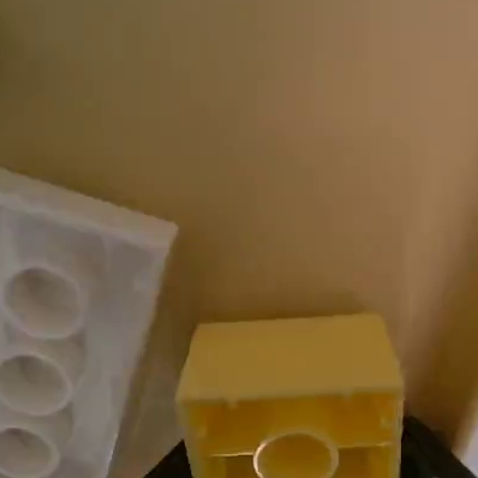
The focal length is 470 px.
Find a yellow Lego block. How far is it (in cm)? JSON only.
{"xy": [293, 359], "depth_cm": 7.2}
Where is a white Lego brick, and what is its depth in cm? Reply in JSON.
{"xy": [41, 345], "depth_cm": 7.6}
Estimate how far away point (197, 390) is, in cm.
6.6
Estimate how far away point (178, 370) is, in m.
0.09
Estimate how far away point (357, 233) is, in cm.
8.1
